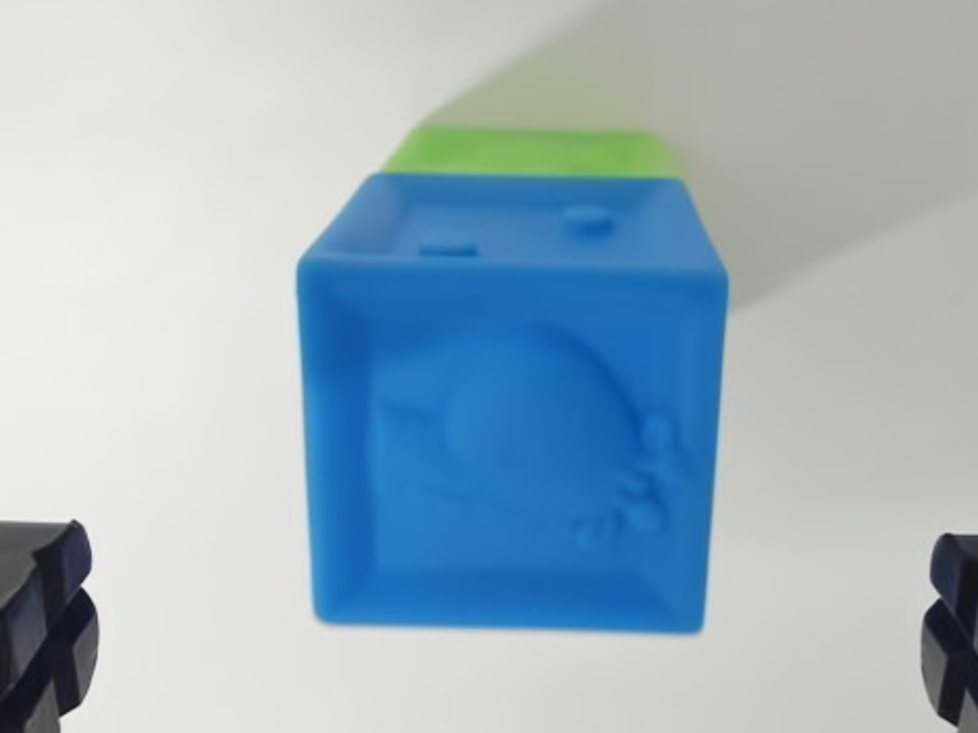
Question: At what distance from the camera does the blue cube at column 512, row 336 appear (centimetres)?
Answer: 13.7 cm

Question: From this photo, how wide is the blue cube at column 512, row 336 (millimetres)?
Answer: 53 mm

